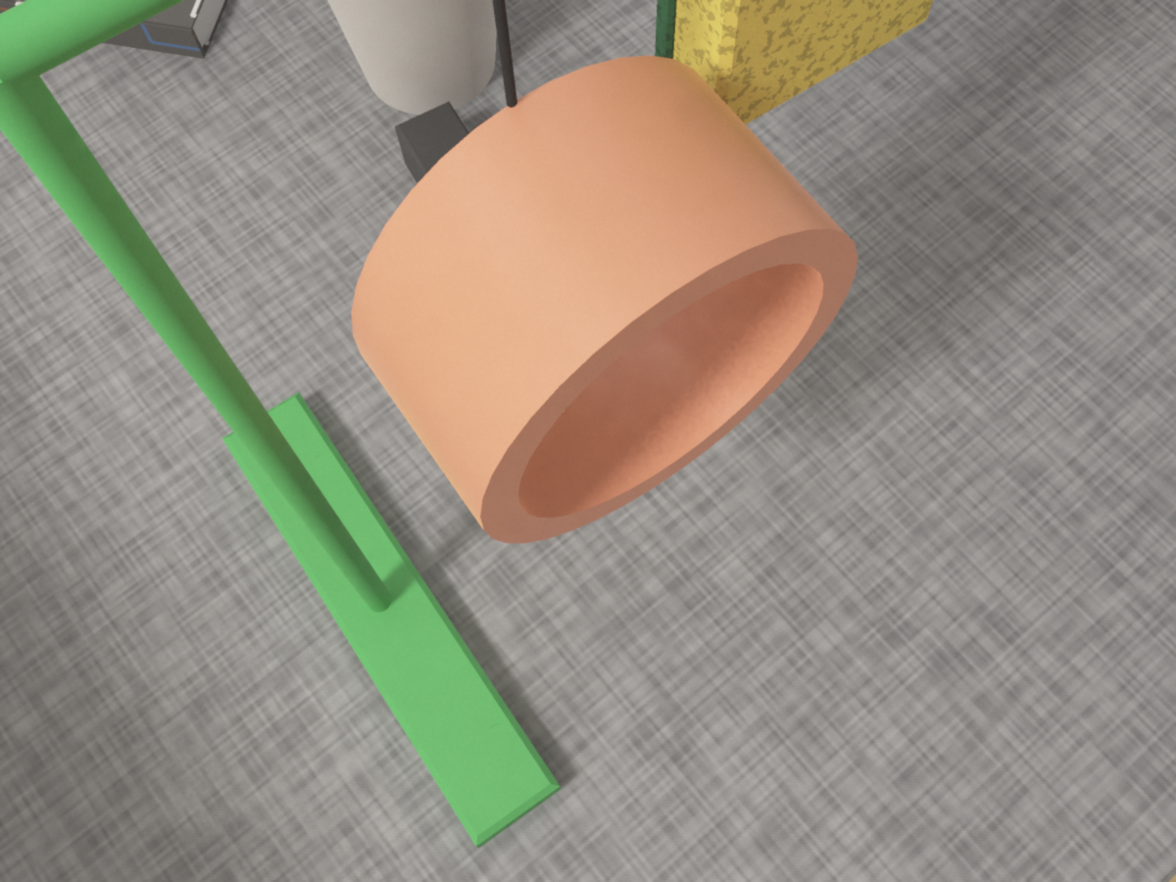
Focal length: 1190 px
Q: What's the distance from my viewpoint to the surface at 814,175, in inches?
A: ~17.7 inches
Q: What is the direct line distance between the surface at 127,301 and the surface at 760,319, in inches?
A: ~10.6 inches
Q: In this picture, how far from the camera is the surface at 726,431, in inches?
A: ~11.2 inches
Q: Which is more close to camera, the surface at 1108,458 or the surface at 760,319?
A: The surface at 760,319
Q: Find out if the surface at 1122,305 is farther than 42 inches from the camera
A: No
Q: How far is the surface at 814,175 located from the surface at 1051,350, in inches?
A: ~4.2 inches
